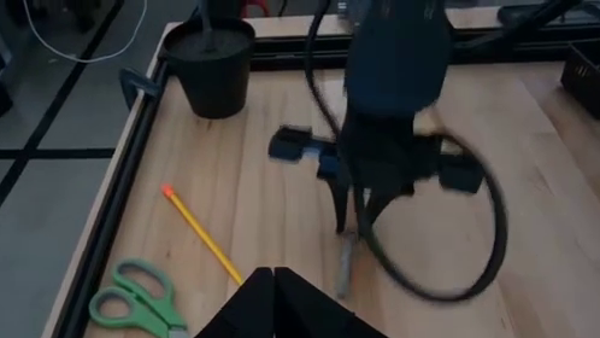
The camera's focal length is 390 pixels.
(1) From the camera's point of view, which way should the gripper move to reach the scissors, right or left?
(A) right
(B) left
Solution: B
(2) Dragging the scissors to the right in the image: toward the centre or away from the centre?
(A) away from the centre
(B) toward the centre
Solution: B
